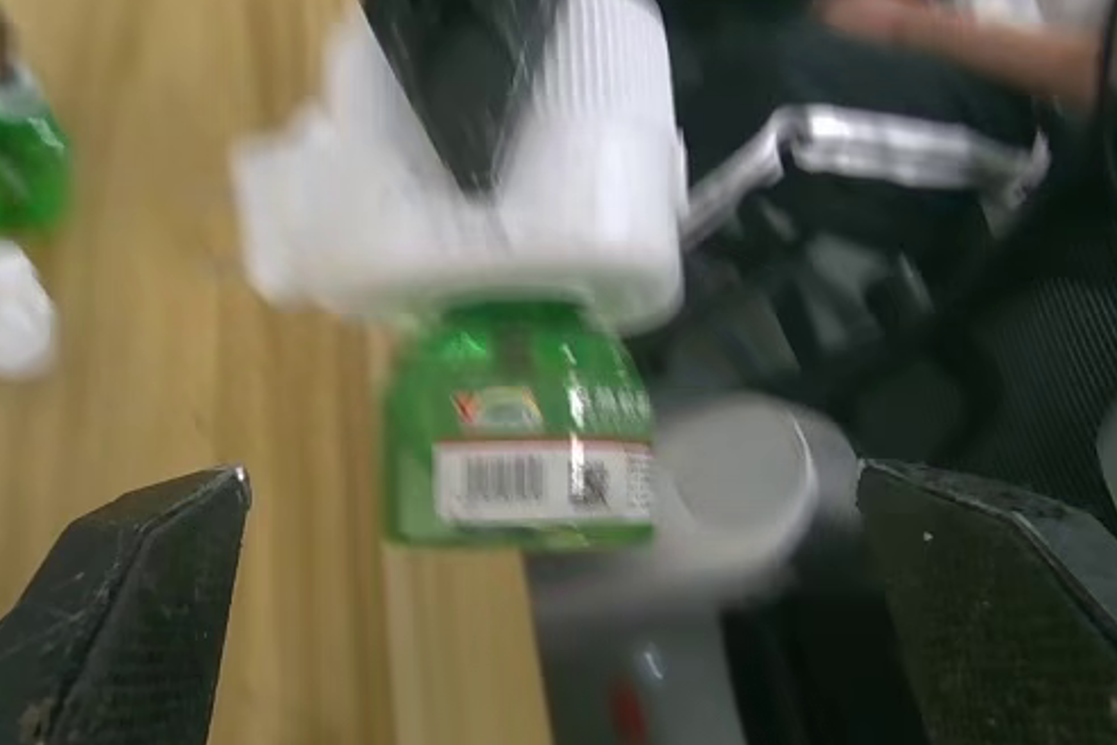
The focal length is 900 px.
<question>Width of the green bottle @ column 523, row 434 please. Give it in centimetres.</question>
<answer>4.0 centimetres</answer>
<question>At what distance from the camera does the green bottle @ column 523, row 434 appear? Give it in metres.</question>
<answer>0.127 metres</answer>
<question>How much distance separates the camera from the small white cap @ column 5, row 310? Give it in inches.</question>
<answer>11.0 inches</answer>
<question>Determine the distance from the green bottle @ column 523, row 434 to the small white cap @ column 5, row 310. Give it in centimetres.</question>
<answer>22.0 centimetres</answer>
